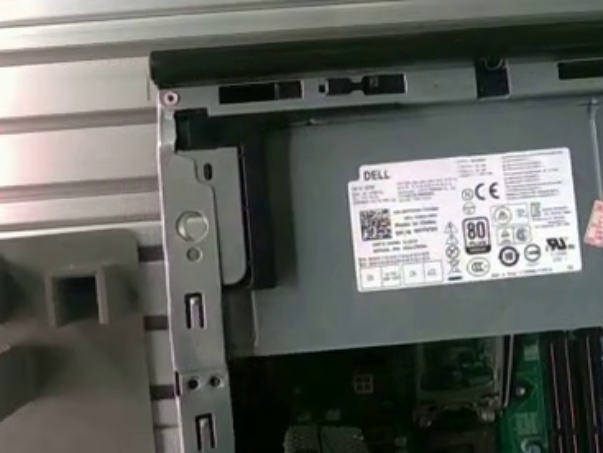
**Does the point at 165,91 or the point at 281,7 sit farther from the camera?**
point at 281,7

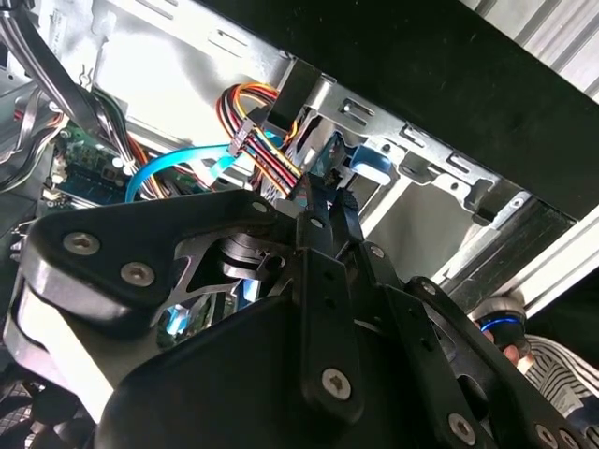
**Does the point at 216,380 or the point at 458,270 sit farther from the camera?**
point at 458,270

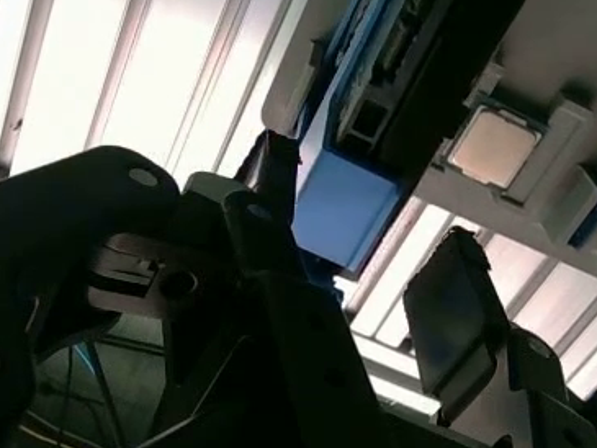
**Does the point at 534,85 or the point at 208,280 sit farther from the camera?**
point at 534,85

